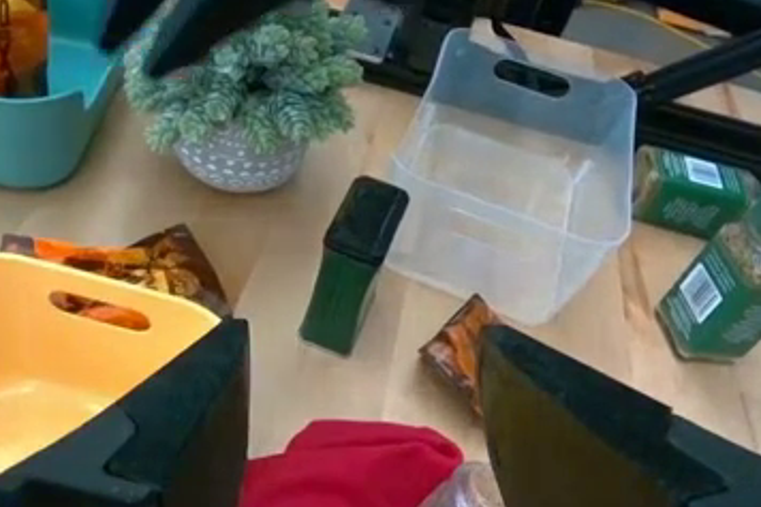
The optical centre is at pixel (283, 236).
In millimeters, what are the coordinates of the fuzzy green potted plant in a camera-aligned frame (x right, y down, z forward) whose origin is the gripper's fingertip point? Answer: -32, -95, 288
